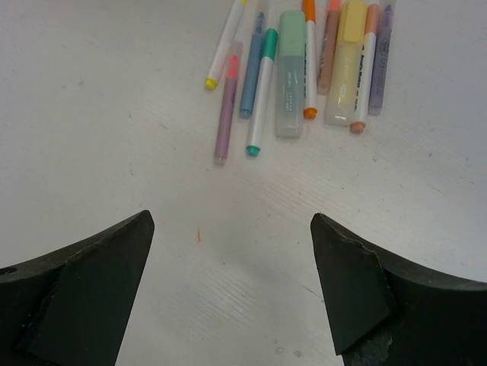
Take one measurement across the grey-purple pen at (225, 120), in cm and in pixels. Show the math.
True span ≈ 12.3 cm
Endpoints: (219, 165), (237, 40)
Apparent span = √((237 − 219)² + (165 − 40)²) = 126 px
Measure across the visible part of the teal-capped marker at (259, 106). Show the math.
True span ≈ 12.5 cm
Endpoints: (252, 156), (271, 28)
Apparent span = √((271 − 252)² + (156 − 28)²) = 129 px
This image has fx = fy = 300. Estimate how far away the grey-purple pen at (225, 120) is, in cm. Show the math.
Distance = focal length × true span / apparent span = 300 × 12.3 / 126 = 29.3 cm
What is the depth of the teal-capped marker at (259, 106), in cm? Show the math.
Distance = focal length × true span / apparent span = 300 × 12.5 / 129 = 29.1 cm
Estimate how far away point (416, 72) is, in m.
0.27
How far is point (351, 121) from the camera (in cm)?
26.5
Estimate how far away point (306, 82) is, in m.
0.27
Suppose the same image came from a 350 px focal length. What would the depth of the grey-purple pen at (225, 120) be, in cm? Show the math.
Distance = focal length × true span / apparent span = 350 × 12.3 / 126 = 34.2 cm
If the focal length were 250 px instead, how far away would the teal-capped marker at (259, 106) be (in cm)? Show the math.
Distance = focal length × true span / apparent span = 250 × 12.5 / 129 = 24.2 cm
